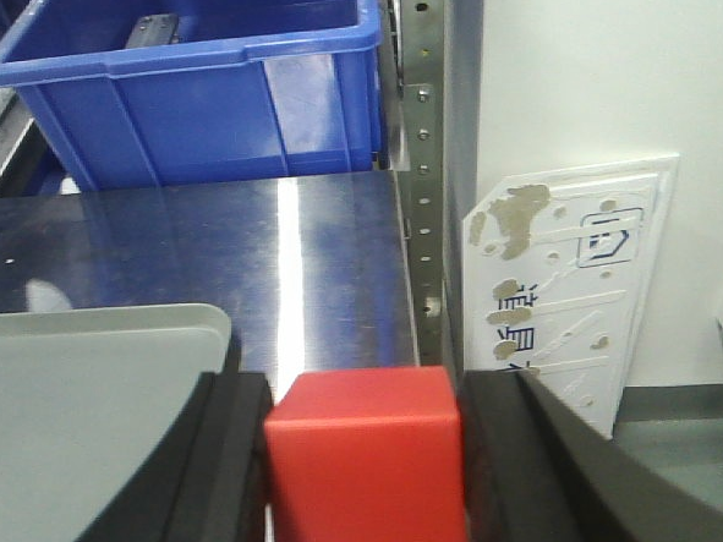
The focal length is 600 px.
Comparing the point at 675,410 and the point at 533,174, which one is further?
the point at 675,410

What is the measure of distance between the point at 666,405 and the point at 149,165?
3.488 feet

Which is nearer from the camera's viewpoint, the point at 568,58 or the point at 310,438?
the point at 310,438

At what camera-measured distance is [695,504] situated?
2.86 inches

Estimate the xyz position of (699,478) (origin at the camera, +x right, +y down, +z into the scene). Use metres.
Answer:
(0.625, 0.385, 1.153)

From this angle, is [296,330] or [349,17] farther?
[349,17]

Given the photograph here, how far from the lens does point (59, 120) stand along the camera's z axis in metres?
0.551

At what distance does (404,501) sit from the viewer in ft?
0.337

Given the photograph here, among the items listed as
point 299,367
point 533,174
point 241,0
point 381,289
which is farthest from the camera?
point 241,0

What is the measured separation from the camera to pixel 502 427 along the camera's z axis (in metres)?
0.097

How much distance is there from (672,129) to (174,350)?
2.307ft

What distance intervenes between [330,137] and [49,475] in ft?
1.187

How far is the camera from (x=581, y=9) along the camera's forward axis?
701 millimetres

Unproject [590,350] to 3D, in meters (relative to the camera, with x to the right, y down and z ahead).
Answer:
(0.384, 0.133, 1.035)

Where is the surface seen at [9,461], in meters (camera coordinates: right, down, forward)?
(-0.202, 0.110, 0.360)

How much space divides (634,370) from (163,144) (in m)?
0.928

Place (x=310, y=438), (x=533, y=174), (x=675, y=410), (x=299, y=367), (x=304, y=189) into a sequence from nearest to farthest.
(x=310, y=438) → (x=299, y=367) → (x=304, y=189) → (x=533, y=174) → (x=675, y=410)

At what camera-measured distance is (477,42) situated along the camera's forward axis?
29.28 inches

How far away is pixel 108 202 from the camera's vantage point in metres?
0.578

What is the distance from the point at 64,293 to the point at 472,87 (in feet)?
1.820

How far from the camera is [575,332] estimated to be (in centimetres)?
100.5

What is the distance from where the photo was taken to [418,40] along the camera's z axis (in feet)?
2.122

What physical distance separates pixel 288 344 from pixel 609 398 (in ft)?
2.872
